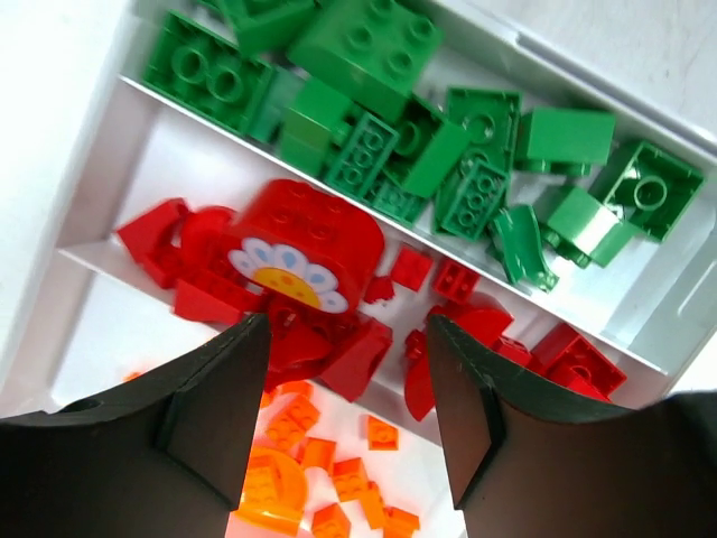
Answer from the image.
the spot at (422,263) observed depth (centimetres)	19
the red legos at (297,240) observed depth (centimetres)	17
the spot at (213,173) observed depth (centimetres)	21
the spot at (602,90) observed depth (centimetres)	16
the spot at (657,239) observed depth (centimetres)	18
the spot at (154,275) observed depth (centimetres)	20
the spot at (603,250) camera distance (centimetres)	18
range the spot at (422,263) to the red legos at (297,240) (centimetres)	6
